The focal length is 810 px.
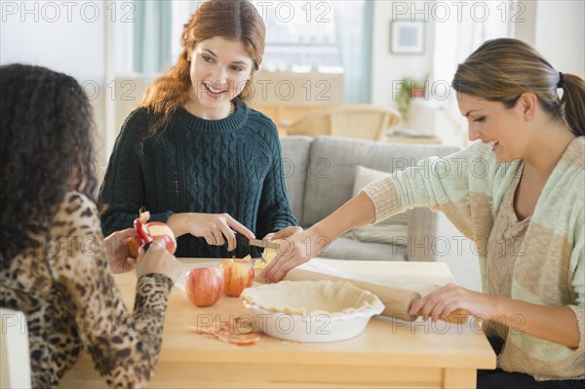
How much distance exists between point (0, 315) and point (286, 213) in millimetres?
1208

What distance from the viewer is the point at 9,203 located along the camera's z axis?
1.26 m

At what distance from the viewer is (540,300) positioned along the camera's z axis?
1.70 meters

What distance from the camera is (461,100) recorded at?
69.6 inches

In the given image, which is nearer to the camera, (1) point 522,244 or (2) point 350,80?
(1) point 522,244

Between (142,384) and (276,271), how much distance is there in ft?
1.82

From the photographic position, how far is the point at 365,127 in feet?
18.8

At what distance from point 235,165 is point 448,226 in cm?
152

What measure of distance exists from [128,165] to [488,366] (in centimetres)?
115

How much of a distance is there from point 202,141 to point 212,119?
2.9 inches

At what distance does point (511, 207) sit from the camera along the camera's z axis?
6.09 ft

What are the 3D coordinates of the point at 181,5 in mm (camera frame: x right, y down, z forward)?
(-1196, -2044, 8758)

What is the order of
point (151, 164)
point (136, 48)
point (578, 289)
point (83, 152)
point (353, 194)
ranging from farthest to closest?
1. point (136, 48)
2. point (353, 194)
3. point (151, 164)
4. point (578, 289)
5. point (83, 152)

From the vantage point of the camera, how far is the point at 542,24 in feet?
11.8

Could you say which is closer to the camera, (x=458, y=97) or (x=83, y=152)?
(x=83, y=152)

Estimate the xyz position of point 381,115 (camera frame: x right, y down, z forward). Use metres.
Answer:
(0.63, -0.56, 5.72)

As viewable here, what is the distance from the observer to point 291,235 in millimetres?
2066

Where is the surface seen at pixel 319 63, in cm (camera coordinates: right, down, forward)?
(29, -143, 885)

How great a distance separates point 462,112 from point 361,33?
23.5ft

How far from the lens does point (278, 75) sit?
681 centimetres

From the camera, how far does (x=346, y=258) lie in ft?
11.5

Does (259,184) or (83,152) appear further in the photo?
(259,184)

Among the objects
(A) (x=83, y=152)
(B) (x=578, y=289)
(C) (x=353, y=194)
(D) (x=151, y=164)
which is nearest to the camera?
(A) (x=83, y=152)
